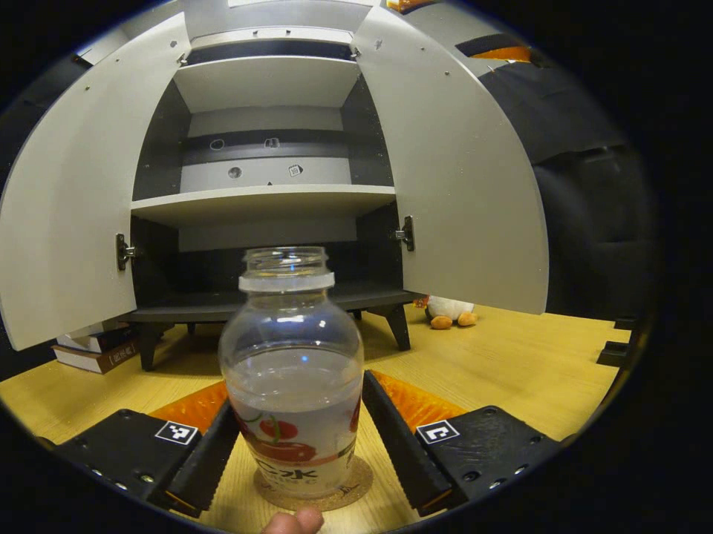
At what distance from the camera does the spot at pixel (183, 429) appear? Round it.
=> 6 centimetres.
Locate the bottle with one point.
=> (292, 386)
